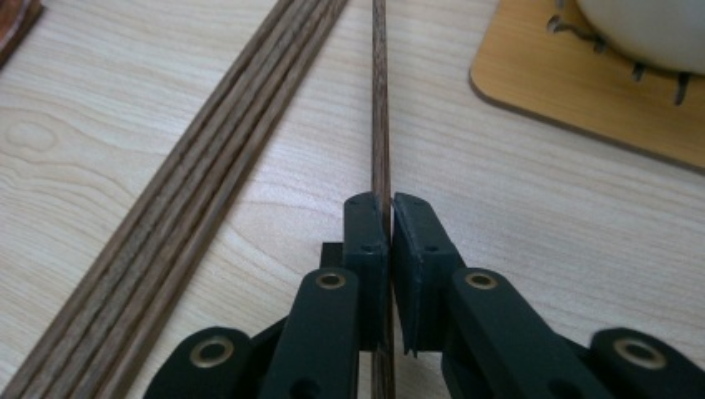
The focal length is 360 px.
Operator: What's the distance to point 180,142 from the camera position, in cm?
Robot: I'd say 14.0 cm.
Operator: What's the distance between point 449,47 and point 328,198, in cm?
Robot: About 8.2 cm, straight-line.
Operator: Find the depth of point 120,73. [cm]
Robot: The camera is 16.0 cm from point 120,73.
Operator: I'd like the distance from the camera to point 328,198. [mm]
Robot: Close to 132 mm.
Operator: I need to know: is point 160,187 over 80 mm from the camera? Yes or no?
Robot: Yes.
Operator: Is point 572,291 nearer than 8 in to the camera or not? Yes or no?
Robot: Yes.
